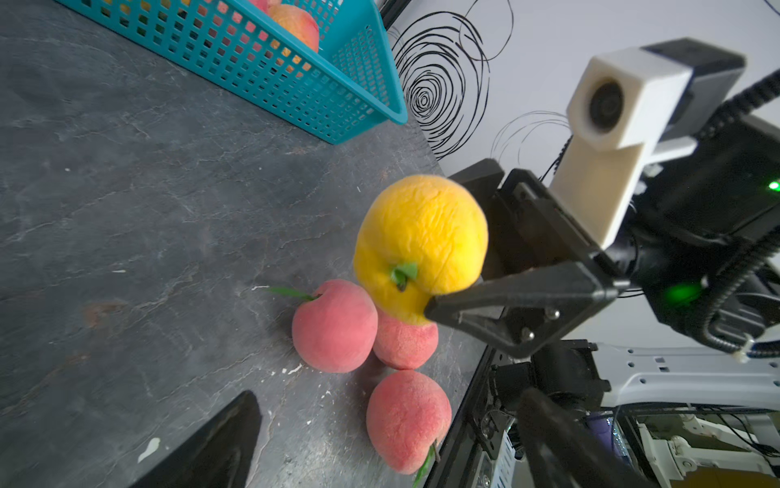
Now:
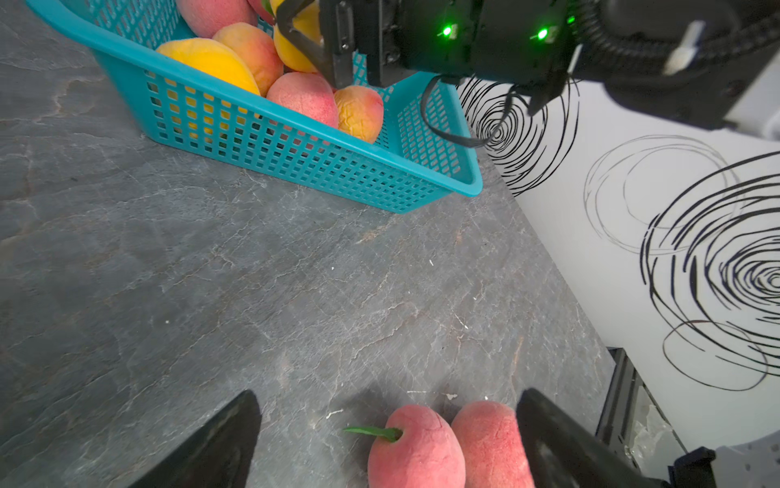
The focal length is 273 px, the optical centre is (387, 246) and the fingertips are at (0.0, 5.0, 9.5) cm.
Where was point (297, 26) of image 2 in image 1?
out of view
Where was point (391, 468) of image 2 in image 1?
[313, 312]
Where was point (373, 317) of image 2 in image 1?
[300, 219]
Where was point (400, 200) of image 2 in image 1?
[333, 125]
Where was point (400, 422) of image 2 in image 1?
[323, 288]
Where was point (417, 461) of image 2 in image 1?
[336, 302]
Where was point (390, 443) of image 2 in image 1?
[313, 300]
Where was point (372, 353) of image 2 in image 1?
[299, 247]
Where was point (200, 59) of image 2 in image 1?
out of view
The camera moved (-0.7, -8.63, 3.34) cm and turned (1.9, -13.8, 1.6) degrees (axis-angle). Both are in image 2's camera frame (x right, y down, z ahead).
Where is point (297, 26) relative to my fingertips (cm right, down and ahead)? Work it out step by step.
Same point in image 1: out of view, so can't triangulate
Depth ≈ 21.7 cm
Right of the camera ≈ -7.2 cm
Down from the camera ≈ -16.5 cm
Offset = (right, down, depth) - fingertips = (-7.2, -16.5, 21.7) - (0.0, 5.0, 9.5) = (-7.2, -21.5, 12.2) cm
Would closing now pinch that exact spot? no
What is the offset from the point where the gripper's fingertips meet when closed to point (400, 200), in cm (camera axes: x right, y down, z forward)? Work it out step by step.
Same point in image 1: (333, 125)
Lens distortion: small
Corrected for the turn = (333, 125) rotated by (-1.9, 13.8, -1.6) degrees = (397, 138)
Shift in y = 138 - 200 = -62 px
Pixels from centre = 138 - 246 = -108 px
Depth = (focal length × move down - pixels from centre × move ahead) / shift = (273 × (-8.63) - (-108) × 3.34) / (-62) = (-2355.99 - (-360.72)) / (-62) = -1995.27 / (-62) = 32.2 cm
Right of the camera ≈ 1.5 cm
Down from the camera ≈ -5.1 cm
Offset = (right, down, depth) - fingertips = (1.5, -5.1, 32.2) - (0.0, 5.0, 9.5) = (1.5, -10.1, 22.7) cm
Would closing now pinch that exact spot? no
